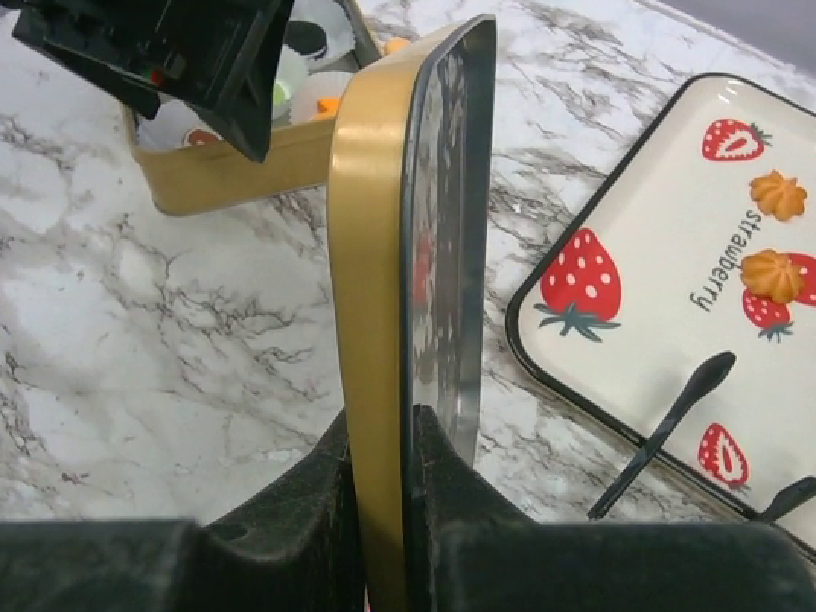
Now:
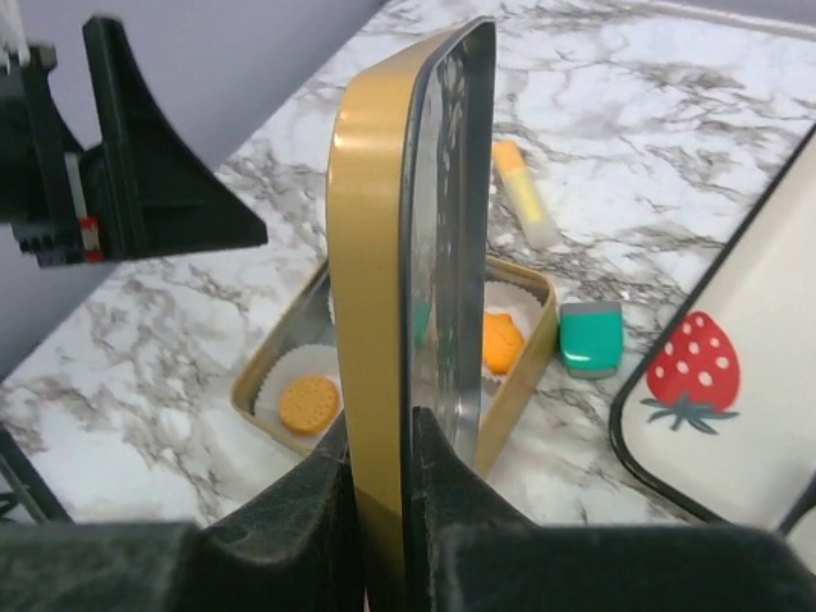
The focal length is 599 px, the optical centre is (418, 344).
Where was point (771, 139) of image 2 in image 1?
[644, 93]
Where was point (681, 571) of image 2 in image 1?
on the gripper
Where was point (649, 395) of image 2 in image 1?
[541, 301]
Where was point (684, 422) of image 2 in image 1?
[572, 329]
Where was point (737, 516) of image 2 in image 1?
[624, 417]
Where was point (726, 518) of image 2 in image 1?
[616, 417]
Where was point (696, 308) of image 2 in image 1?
[584, 226]
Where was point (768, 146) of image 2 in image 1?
[642, 99]
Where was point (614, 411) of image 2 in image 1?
[509, 316]
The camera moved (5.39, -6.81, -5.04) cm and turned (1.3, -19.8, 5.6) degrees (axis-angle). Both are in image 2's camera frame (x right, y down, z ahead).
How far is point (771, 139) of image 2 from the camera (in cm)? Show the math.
Match in image 1: (644, 93)
Lens distortion: small
Without the rotation = (644, 93) rotated by (-1.3, 19.8, -5.6) degrees = (890, 20)
Disparity in x = 890 − 771 = 119 px
Pixels from centre = 890 − 418 = 472 px
Depth = (focal length × move right − pixels from centre × move ahead) ÷ disparity = (599 × 5.39 − 472 × (-5.04)) ÷ 119 = (3228.61 − (-2378.88)) ÷ 119 = 5607.49 ÷ 119 = 47.1 cm
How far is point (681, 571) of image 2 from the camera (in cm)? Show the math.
Match in image 1: it moves with the camera, so can't triangulate
Depth by eye ≈ 3.2 cm
